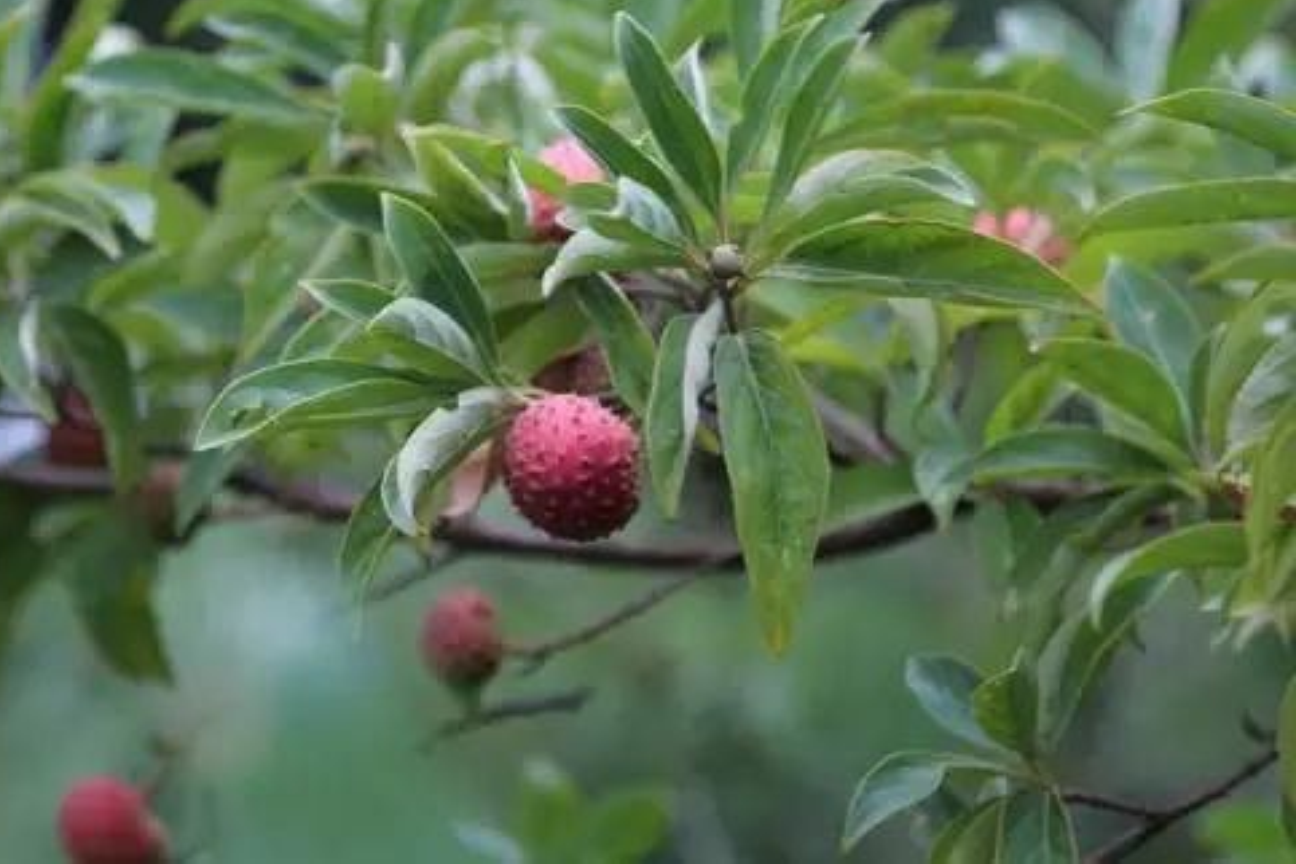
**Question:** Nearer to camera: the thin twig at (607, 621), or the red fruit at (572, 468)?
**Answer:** The red fruit

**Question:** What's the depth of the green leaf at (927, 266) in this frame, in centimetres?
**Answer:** 61.4 cm

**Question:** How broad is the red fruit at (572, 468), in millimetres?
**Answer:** 24 mm

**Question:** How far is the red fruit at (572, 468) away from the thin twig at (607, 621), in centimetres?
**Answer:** 13.3 cm

